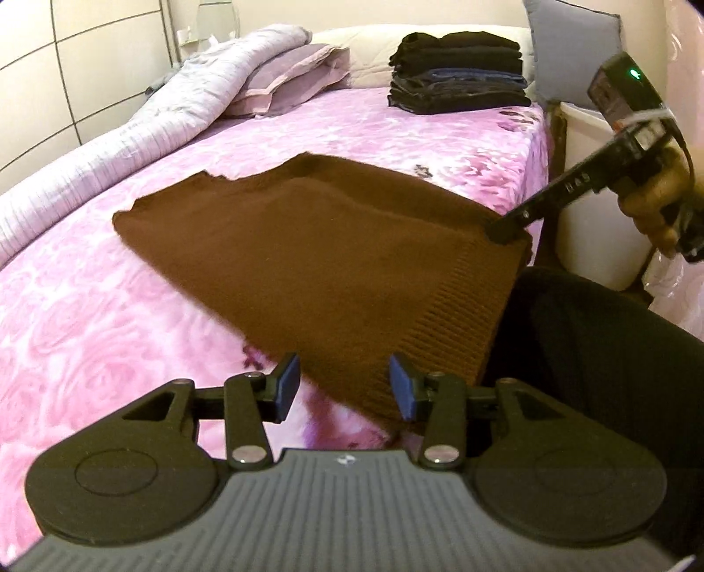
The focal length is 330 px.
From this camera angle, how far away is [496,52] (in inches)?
24.63

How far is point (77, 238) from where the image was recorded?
1.467ft

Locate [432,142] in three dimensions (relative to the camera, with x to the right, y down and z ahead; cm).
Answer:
(14.1, -22.1, 49.6)

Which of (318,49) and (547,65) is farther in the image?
(318,49)

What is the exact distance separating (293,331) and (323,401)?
0.151 feet

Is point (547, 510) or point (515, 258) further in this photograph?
point (515, 258)

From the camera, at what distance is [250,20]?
1.38 m

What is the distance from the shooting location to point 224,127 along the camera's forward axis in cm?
89.3

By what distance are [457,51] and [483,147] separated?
0.38 m

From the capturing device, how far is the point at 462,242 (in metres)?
0.24

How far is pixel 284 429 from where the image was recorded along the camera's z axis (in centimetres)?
15.8

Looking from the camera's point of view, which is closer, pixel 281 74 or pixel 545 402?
pixel 545 402

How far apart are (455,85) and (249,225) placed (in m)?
0.65

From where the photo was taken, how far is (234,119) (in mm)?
968

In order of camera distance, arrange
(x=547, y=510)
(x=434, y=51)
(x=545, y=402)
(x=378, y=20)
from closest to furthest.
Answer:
(x=547, y=510), (x=545, y=402), (x=434, y=51), (x=378, y=20)

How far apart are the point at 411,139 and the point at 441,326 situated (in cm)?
43.4

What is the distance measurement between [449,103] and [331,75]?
2.041 ft

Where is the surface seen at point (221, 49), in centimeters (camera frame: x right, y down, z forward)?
(-46.8, -85.0, 94.5)

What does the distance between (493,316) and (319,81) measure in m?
1.15

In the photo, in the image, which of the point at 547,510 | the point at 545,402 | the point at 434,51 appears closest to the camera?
the point at 547,510

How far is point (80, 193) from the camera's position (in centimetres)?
57.3

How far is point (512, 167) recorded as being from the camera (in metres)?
0.40

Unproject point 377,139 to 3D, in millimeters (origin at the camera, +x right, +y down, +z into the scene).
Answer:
(54, -245, 549)
